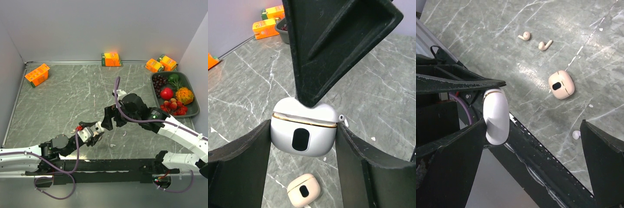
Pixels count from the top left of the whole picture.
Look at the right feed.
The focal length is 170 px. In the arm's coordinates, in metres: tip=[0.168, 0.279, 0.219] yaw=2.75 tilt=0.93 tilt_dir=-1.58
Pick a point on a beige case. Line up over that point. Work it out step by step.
Beige case: pixel (561, 84)
Where the gripper would land: (584, 108)
Offset right in the picture ≈ -0.038 m
Offset up in the picture ≈ 0.046 m
Picture right, in the arm's axes = (cos(yaw), sin(yaw)) = (cos(2.75), sin(2.75)) = (-0.924, 0.382)
Picture up, in the arm's axes = (-sin(yaw), cos(yaw)) = (-0.382, -0.924)
Move = offset right * picture right + offset up * picture up = -0.038 * (-0.924, 0.382) + 0.046 * (-0.382, -0.924) = (0.018, -0.057) m
Goal = tip + move = (0.168, 0.279) + (0.018, -0.057) = (0.186, 0.222) m
Length of the move = sqrt(0.018^2 + (-0.057)^2) = 0.060 m
Already lined up (within 0.02 m)? 0.060 >= 0.02, so no
